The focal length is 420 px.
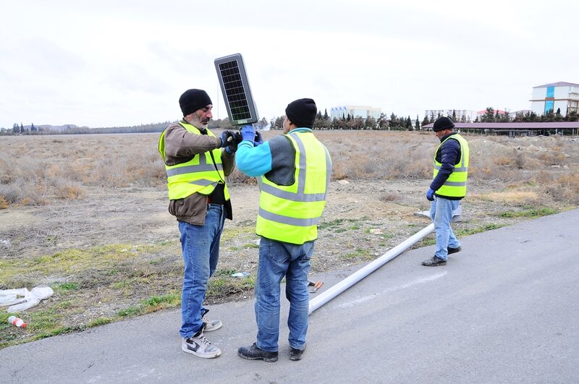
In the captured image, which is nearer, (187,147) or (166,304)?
(187,147)

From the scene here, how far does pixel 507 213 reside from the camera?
30.3 ft

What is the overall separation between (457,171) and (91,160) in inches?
842

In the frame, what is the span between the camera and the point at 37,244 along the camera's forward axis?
7.36 metres

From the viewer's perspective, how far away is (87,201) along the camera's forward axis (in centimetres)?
1194

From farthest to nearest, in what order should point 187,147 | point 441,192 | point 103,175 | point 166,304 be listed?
point 103,175
point 441,192
point 166,304
point 187,147

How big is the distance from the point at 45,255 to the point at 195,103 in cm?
471

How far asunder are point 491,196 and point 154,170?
40.1ft

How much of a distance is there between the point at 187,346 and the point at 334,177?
43.6 feet

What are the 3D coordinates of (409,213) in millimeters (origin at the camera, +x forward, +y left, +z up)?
(9594, -2765, -501)

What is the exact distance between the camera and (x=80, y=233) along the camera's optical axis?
814 cm

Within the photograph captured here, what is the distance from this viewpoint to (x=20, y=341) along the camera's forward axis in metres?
3.69

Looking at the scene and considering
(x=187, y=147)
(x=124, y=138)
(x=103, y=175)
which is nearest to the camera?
(x=187, y=147)

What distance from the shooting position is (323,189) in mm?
3463

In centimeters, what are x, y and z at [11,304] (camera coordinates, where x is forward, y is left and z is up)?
(452, 302, -123)

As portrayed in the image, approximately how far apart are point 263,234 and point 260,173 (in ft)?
1.62

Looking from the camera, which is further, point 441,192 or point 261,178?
point 441,192

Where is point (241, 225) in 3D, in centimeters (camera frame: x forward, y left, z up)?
(882, 102, -71)

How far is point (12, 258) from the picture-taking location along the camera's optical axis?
6.57 metres

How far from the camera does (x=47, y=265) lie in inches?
240

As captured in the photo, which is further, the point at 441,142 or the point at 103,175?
the point at 103,175

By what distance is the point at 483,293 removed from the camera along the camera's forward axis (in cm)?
489

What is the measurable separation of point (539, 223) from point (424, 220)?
2.23m
